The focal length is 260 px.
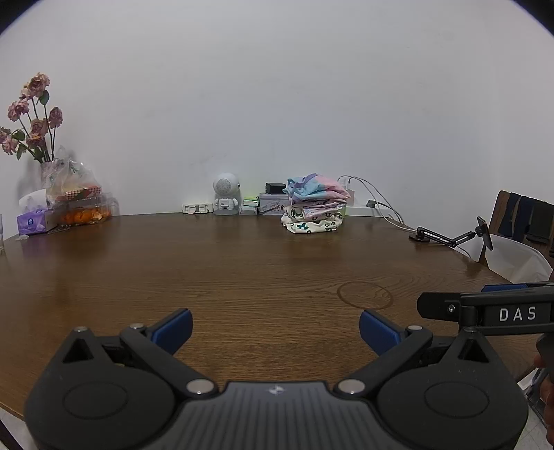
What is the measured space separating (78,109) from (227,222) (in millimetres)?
708

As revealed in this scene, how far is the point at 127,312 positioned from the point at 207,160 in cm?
60.2

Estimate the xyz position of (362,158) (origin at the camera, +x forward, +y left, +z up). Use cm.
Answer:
(77.5, -27.3, 28.4)

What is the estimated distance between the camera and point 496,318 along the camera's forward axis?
4.26 inches

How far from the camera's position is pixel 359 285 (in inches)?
13.97

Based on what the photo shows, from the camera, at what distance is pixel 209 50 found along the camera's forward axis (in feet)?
2.077

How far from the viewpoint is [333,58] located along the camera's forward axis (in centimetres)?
66.8

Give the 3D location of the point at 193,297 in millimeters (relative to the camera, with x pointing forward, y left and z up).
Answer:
(317, 105, -64)

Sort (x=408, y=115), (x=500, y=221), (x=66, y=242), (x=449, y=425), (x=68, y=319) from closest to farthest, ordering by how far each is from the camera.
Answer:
(x=449, y=425) < (x=68, y=319) < (x=66, y=242) < (x=500, y=221) < (x=408, y=115)

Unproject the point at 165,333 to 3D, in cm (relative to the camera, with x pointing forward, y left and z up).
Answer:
(10.7, 5.0, -3.9)

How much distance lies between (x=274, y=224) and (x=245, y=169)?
229 mm

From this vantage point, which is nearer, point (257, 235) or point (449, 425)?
point (449, 425)

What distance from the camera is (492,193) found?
756mm

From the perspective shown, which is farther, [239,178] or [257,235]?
[239,178]

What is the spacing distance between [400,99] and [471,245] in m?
0.596

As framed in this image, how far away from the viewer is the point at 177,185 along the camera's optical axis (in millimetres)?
775

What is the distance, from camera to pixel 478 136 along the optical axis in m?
0.720

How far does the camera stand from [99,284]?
331 mm

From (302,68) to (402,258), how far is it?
2.106 ft

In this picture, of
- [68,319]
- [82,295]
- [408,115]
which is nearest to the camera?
[68,319]

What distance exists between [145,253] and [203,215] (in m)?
0.333

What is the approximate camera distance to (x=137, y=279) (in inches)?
13.94

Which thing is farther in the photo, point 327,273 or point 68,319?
point 327,273
